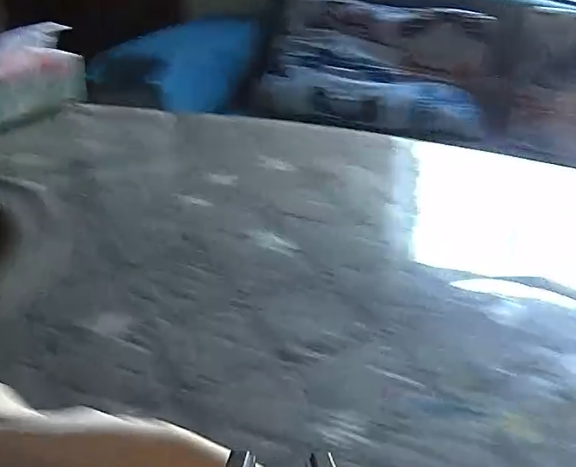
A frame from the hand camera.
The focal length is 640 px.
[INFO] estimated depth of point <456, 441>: 9.6 in.
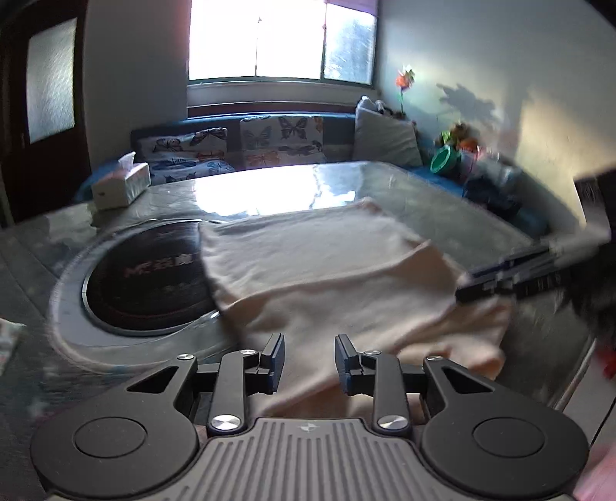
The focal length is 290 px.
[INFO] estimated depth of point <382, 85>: 105.0 in.
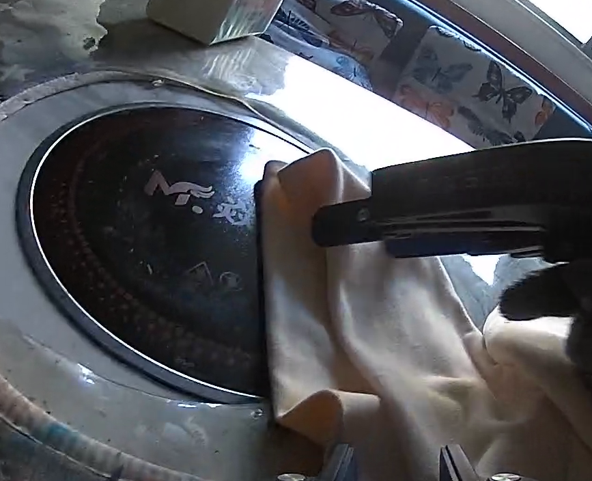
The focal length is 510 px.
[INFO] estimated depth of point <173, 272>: 8.8 in.
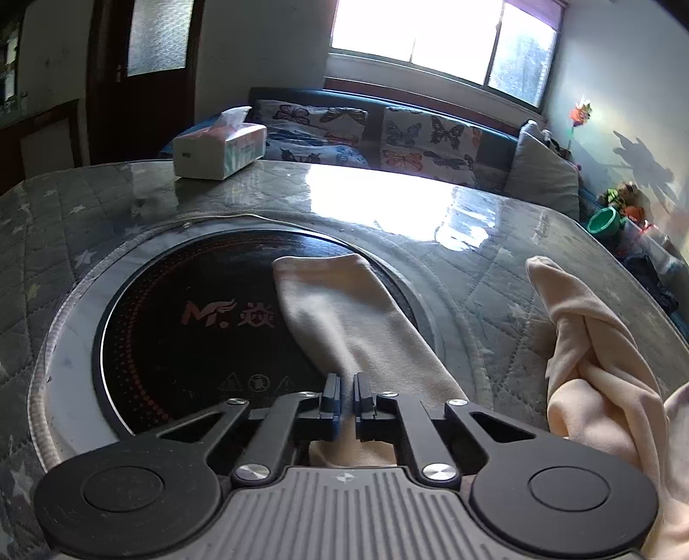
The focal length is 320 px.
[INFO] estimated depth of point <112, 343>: 6.5 in.
